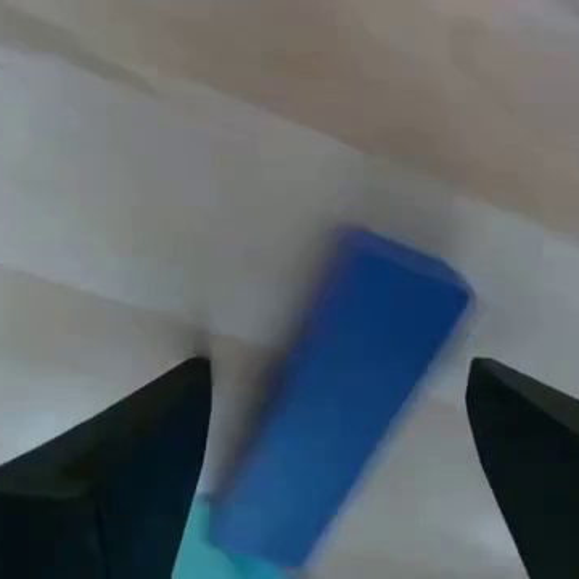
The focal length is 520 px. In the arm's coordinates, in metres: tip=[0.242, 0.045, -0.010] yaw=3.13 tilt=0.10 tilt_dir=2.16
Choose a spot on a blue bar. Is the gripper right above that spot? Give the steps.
Blue bar: at (343, 394)
Going straight down, the gripper lands at: (339, 380)
Gap right in the image ≈ 0.000 m
Gap up in the image ≈ -0.002 m
Image right, in the arm's axes = (cos(yaw), sin(yaw)) = (cos(3.13), sin(3.13)) = (-1.000, 0.012)
Image up, in the arm's axes = (-sin(yaw), cos(yaw)) = (-0.012, -1.000)
Move = gap right × image right + gap up × image up = 0.000 × (-1.000, 0.012) + (-0.002) × (-0.012, -1.000) = (0.000, 0.002) m
Goal = tip + move = (0.242, 0.045) + (0.000, 0.002) = (0.242, 0.047) m
Length of the move = √(0.000² + 0.002²) = 0.002 m
Lined up (within 0.02 m)? 0.002 < 0.02, so yes
